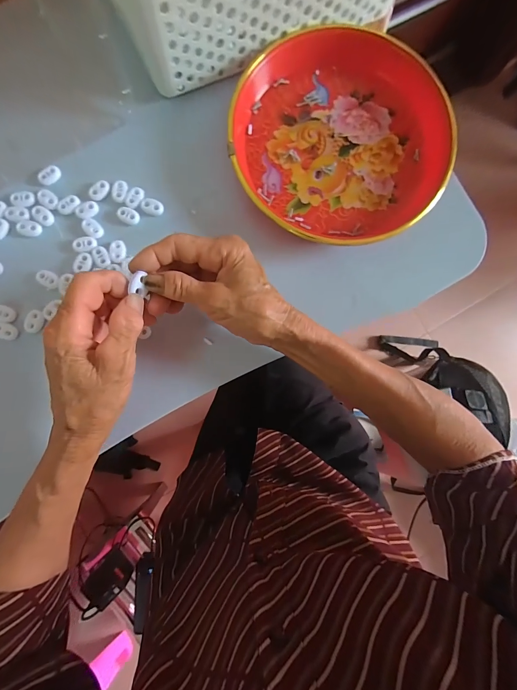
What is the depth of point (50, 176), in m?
0.30
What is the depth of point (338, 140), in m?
0.30
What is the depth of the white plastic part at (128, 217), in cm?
30.5
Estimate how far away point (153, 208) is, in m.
0.30
